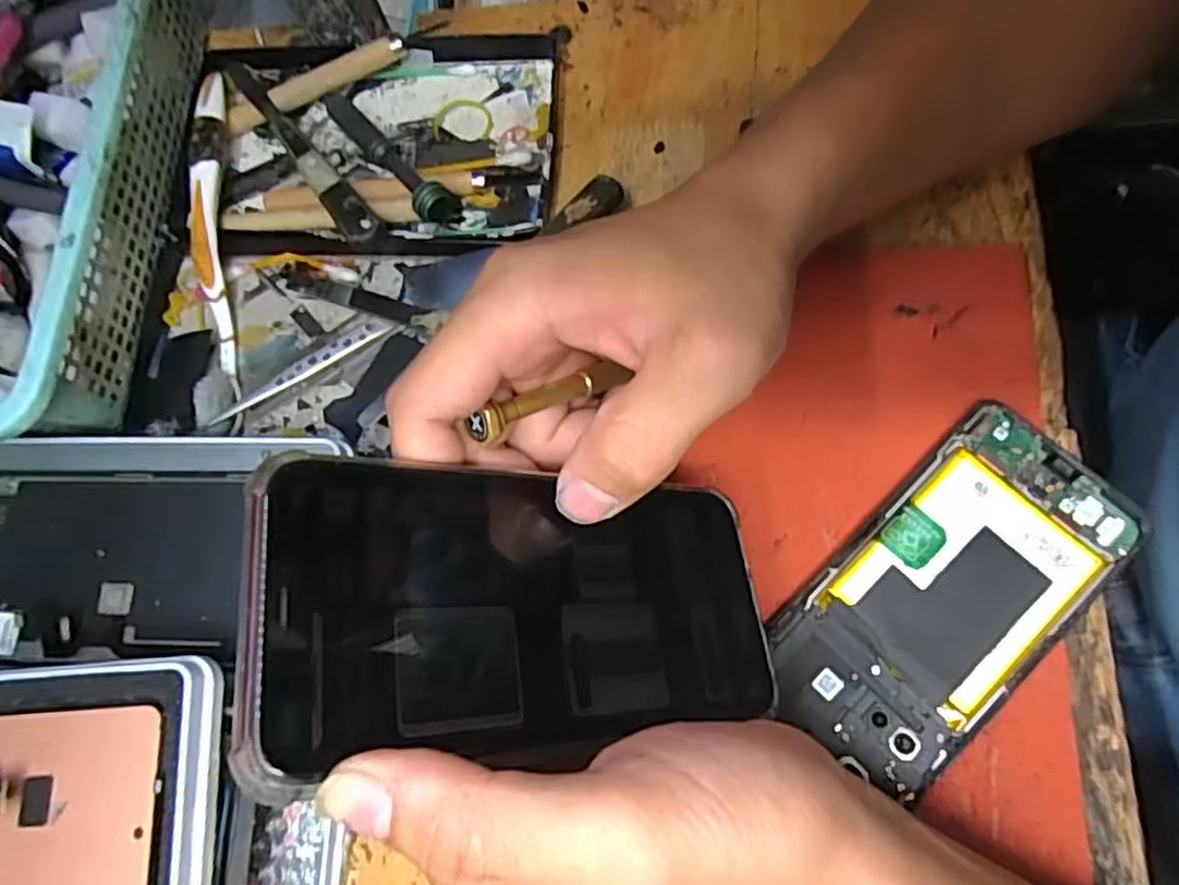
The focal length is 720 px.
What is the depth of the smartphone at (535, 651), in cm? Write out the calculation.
Opposite edges: (238, 634), (766, 637)
True size across the line of sight ~ 14.2 cm
Size in pixels = sqrt((766 - 238)**2 + (637 - 634)**2) = 528 px
Distance from the camera = focal length * true size / size in pixels = 720 * 14.2 / 528 = 19.4 cm
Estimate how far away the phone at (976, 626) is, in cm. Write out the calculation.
Opposite edges: (1072, 454), (820, 742)
True size across the line of sight ~ 13.9 cm
Size in pixels = sqrt((1072 - 820)**2 + (742 - 454)**2) = 383 px
Distance from the camera = focal length * true size / size in pixels = 720 * 13.9 / 383 = 26.1 cm
